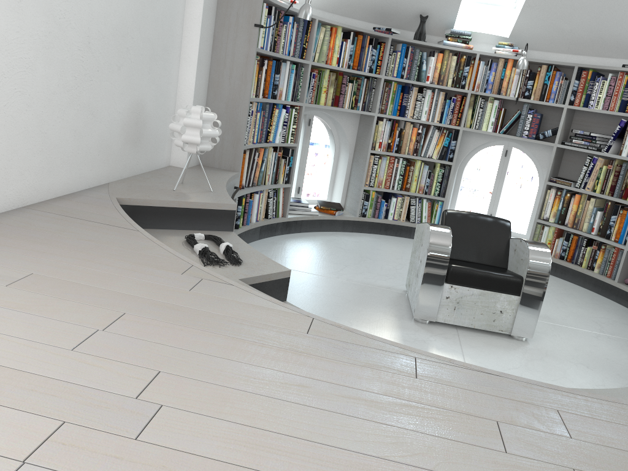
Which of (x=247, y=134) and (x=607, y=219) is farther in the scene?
(x=607, y=219)

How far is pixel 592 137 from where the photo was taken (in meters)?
5.19

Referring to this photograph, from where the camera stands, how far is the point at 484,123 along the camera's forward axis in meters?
5.69

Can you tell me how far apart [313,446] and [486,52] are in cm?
514

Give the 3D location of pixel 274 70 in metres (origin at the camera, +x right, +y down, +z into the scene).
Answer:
(-0.34, -1.27, 4.63)

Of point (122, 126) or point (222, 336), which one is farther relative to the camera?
point (122, 126)

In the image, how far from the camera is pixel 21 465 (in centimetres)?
100

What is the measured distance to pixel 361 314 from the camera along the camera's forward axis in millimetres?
3724

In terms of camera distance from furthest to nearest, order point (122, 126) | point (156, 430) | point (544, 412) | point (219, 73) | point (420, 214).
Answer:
1. point (420, 214)
2. point (219, 73)
3. point (122, 126)
4. point (544, 412)
5. point (156, 430)

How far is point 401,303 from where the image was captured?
4037 millimetres

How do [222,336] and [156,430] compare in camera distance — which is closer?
[156,430]

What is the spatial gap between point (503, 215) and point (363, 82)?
26.4 metres

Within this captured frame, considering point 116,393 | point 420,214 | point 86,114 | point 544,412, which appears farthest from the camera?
point 420,214

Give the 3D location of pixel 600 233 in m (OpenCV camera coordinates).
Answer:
(2.70, 0.13, 5.13)

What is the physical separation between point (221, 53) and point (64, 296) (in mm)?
2899

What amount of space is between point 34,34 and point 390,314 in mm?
2704

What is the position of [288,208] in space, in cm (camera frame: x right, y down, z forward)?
(-25, -11, 528)

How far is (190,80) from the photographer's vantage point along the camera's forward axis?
3.98 m

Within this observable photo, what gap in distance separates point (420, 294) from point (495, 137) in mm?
2966

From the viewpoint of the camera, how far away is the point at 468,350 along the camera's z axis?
3438mm

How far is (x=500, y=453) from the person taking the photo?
4.17 feet

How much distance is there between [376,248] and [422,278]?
1753 millimetres

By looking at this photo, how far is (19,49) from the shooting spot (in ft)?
7.59
